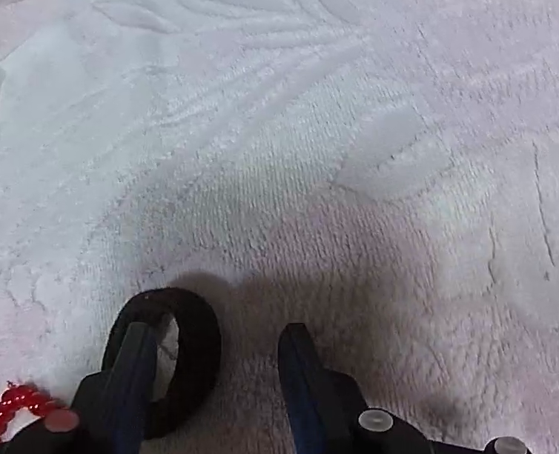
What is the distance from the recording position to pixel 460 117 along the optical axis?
0.14 metres

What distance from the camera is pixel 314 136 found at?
15.7cm

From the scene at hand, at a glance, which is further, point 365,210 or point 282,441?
point 365,210

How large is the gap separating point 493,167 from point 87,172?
0.17m

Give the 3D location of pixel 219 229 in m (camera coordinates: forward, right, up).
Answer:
(0.154, -0.020, -0.001)

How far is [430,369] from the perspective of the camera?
0.368 feet

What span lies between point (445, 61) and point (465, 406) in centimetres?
11.7

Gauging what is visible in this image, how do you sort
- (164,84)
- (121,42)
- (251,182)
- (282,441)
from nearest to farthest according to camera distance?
(282,441) < (251,182) < (164,84) < (121,42)

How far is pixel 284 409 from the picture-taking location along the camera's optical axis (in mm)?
121

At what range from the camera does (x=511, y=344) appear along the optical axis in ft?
0.35

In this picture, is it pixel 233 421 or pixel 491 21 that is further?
pixel 491 21

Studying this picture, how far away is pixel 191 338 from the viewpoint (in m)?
0.13

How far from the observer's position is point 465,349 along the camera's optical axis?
11.1 cm

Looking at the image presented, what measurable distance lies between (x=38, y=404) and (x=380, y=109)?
0.17 m

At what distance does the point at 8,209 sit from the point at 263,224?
16.0 centimetres

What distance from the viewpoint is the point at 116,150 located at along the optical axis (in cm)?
19.9

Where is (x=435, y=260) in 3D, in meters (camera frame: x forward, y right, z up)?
(0.124, 0.044, -0.009)

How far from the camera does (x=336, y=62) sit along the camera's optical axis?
17.1cm

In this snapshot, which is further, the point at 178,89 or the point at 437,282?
the point at 178,89

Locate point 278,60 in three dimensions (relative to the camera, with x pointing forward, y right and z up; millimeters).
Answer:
(185, 1, 71)

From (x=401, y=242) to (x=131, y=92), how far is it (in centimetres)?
16.1

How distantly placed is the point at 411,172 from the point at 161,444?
115mm

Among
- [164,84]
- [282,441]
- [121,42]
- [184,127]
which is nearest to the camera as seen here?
[282,441]
